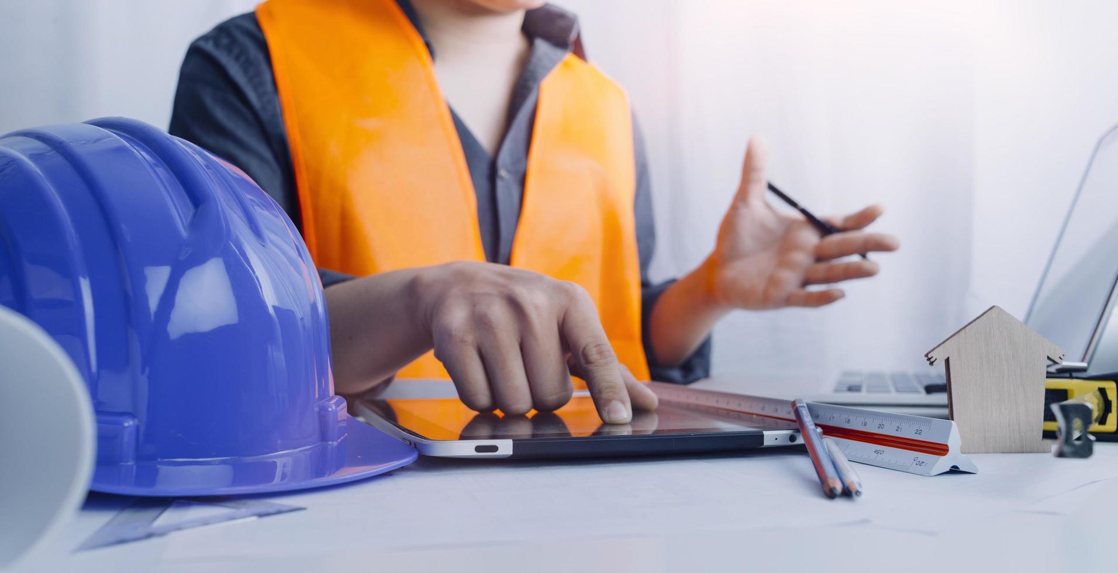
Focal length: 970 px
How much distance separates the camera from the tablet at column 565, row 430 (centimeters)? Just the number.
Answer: 50.0
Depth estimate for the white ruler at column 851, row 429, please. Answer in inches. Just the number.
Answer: 20.0
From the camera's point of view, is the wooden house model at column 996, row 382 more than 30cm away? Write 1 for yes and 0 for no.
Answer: 1
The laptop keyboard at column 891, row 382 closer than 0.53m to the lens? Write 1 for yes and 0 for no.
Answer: 0
